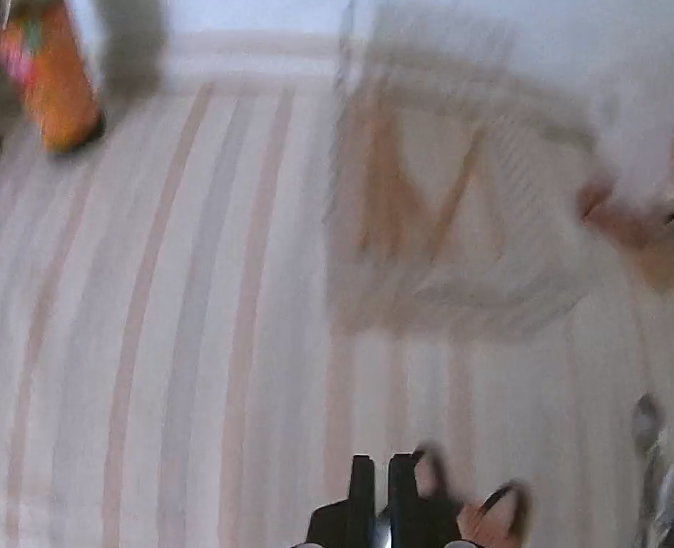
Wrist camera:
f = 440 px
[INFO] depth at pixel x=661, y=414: 27.8 centimetres.
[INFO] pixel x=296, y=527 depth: 22.4 centimetres.
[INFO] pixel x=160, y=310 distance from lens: 27.9 centimetres.
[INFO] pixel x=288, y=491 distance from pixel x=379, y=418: 7.3 centimetres.
